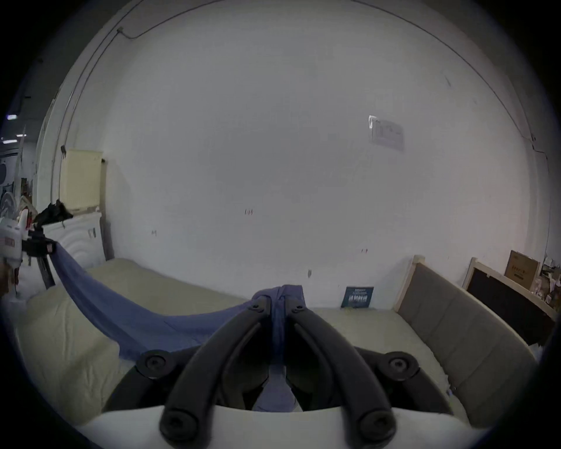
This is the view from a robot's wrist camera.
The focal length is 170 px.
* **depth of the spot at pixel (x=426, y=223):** 31 in
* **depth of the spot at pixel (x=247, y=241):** 32 in
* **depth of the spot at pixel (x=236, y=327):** 3 in
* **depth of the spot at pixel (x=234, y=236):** 32 in
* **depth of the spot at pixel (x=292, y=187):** 30 in
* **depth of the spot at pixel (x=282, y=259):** 33 in
